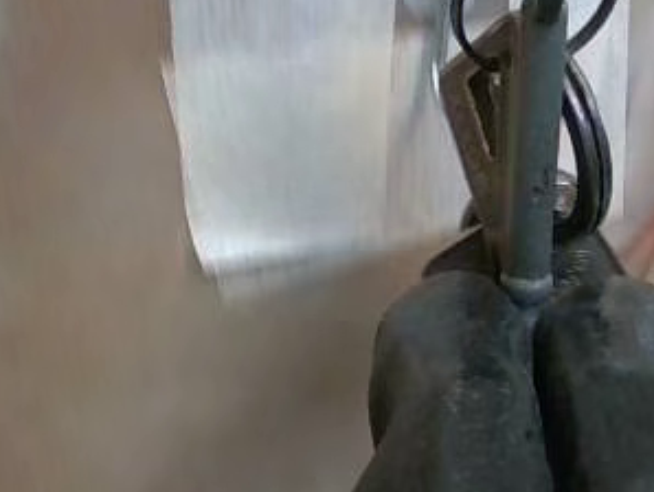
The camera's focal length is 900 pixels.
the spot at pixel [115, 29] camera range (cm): 11.0
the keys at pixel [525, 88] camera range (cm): 10.7
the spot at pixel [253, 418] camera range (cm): 14.0
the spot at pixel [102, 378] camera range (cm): 12.2
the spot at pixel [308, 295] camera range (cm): 13.8
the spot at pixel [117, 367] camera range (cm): 12.3
